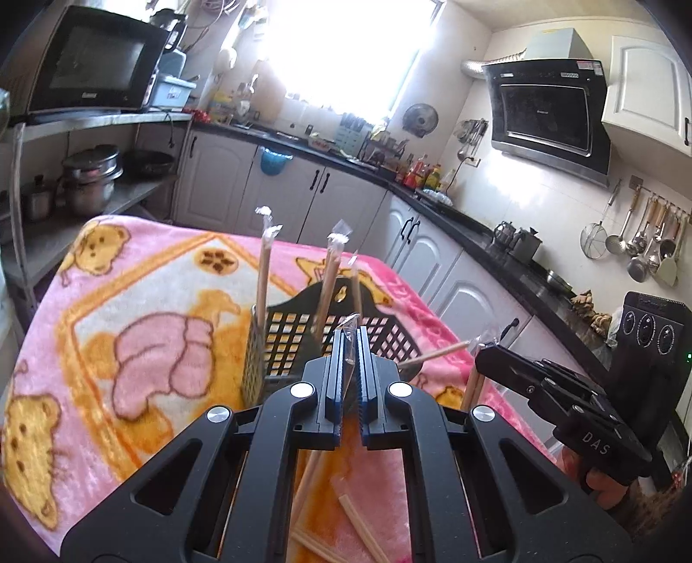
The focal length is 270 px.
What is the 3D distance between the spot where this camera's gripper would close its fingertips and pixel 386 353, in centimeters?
20.5

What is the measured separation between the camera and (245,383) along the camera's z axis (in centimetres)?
25.6

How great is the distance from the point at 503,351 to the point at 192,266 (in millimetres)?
472

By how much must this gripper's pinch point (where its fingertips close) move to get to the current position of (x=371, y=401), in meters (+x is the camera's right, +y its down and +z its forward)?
(0.008, 0.004, -0.054)

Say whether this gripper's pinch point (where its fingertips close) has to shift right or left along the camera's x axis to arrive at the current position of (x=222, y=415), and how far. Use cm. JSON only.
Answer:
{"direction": "left", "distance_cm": 3.6}

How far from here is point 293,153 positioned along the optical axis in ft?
4.431

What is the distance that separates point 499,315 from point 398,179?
144.3 centimetres

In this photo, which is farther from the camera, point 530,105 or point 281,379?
point 530,105

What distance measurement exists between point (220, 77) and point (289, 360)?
2009mm

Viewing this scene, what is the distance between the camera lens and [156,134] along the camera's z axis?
1.090 metres

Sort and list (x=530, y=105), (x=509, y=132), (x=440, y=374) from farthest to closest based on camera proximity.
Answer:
(x=509, y=132) > (x=530, y=105) > (x=440, y=374)

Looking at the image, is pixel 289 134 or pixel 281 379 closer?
pixel 281 379

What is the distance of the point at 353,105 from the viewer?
1775mm

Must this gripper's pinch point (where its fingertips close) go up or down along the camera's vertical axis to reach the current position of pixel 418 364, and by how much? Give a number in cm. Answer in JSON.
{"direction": "down", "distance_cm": 6.0}

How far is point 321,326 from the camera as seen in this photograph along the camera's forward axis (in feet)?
0.809

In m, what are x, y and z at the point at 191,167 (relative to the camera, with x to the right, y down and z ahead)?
(-0.880, -0.621, 1.256)

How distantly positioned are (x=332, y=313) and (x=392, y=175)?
5.757 feet

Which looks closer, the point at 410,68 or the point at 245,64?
the point at 245,64

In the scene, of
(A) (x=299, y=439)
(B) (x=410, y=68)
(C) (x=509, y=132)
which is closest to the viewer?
(A) (x=299, y=439)

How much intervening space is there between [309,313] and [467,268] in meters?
0.759

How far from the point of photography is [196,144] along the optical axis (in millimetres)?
1194

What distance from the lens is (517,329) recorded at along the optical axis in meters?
0.620

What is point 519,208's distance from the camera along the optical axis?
48.88 inches

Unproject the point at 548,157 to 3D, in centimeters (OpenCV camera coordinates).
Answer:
(105.2, -61.7, 98.3)

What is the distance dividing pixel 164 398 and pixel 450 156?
88.67 inches

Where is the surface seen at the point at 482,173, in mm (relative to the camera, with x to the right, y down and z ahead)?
(938, -707, 1566)

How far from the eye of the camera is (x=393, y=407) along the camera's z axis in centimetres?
7.5
